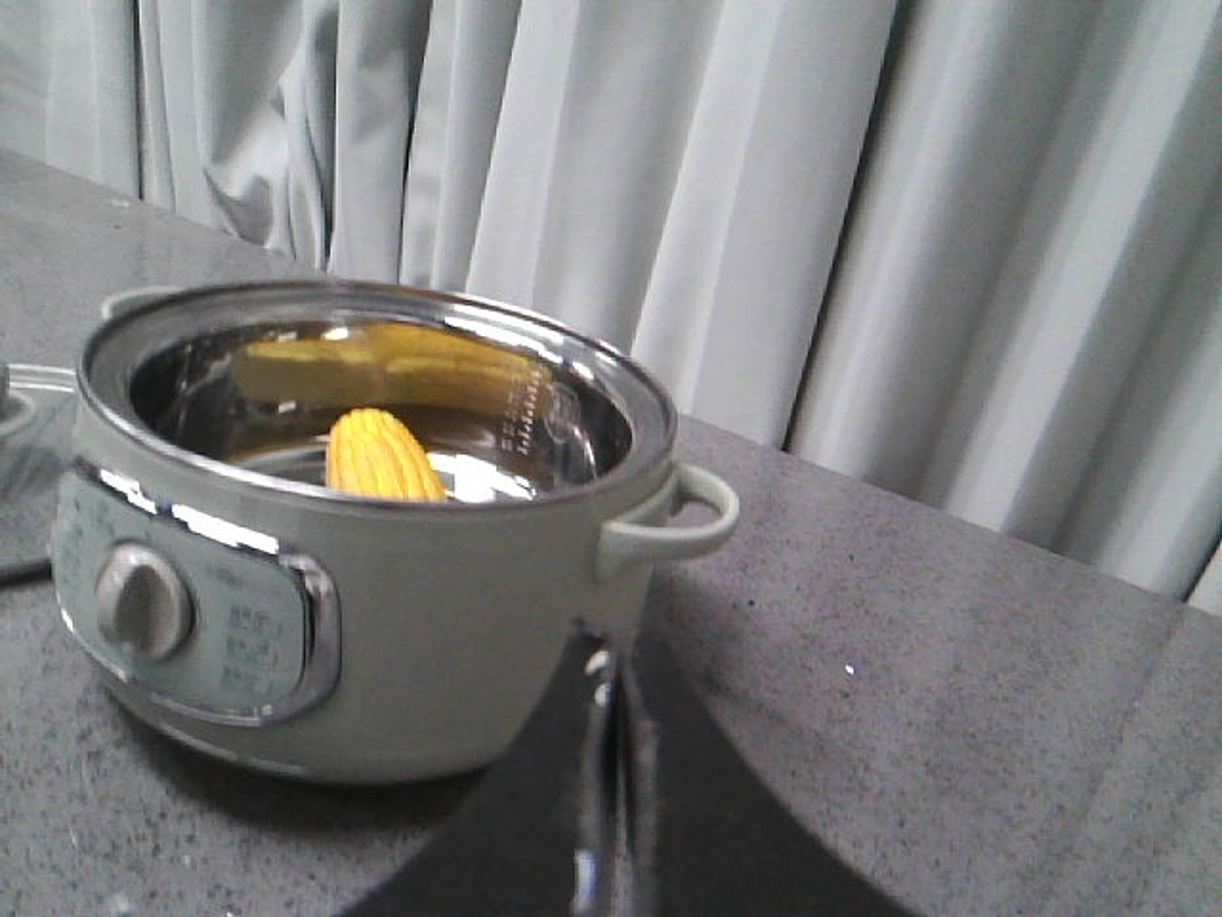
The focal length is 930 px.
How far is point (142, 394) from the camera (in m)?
0.372
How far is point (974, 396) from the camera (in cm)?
70.5
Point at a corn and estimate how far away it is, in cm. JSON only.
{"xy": [375, 457], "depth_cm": 41.4}
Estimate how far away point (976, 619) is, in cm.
56.7
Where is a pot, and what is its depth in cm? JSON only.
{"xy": [302, 629], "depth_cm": 29.8}
